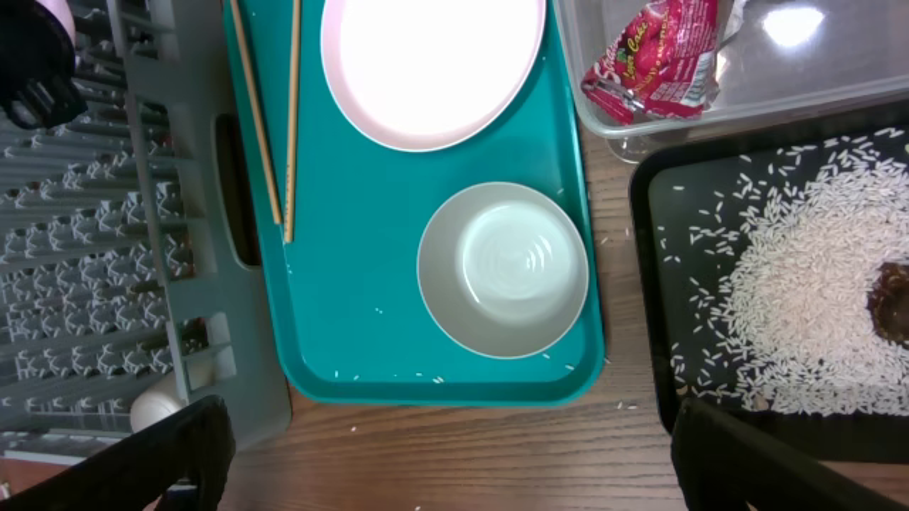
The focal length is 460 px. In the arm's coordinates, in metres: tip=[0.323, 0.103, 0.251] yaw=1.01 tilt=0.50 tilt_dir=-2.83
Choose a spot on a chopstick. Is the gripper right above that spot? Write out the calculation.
Chopstick: pixel (245, 54)
Where the gripper would land: (588, 268)
Gap right in the image ≈ -0.311 m
Gap up in the image ≈ 0.178 m
Image right, in the arm's axes = (cos(yaw), sin(yaw)) = (cos(1.01), sin(1.01)) = (0.532, 0.847)
Image up, in the arm's axes = (-sin(yaw), cos(yaw)) = (-0.847, 0.532)
Move = gap right × image right + gap up × image up = -0.311 × (0.532, 0.847) + 0.178 × (-0.847, 0.532) = (-0.316, -0.169) m
New position = tip + move = (0.323, 0.103) + (-0.316, -0.169) = (0.007, -0.066) m
Length of the move = √((-0.316)² + (-0.169)²) = 0.358 m
Lined up (within 0.02 m)? 0.358 ≥ 0.02, so no
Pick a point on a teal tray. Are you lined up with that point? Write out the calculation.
Teal tray: pixel (364, 347)
Where the gripper would land: (588, 268)
Gap right in the image ≈ -0.194 m
Gap up in the image ≈ -0.086 m
Image right, in the arm's axes = (cos(yaw), sin(yaw)) = (cos(1.01), sin(1.01)) = (0.532, 0.847)
Image up, in the arm's axes = (-sin(yaw), cos(yaw)) = (-0.847, 0.532)
Move = gap right × image right + gap up × image up = -0.194 × (0.532, 0.847) + (-0.086) × (-0.847, 0.532) = (-0.030, -0.210) m
New position = tip + move = (0.323, 0.103) + (-0.030, -0.210) = (0.293, -0.107) m
Length of the move = √((-0.030)² + (-0.210)²) = 0.212 m
Lined up (within 0.02 m)? 0.212 ≥ 0.02, so no
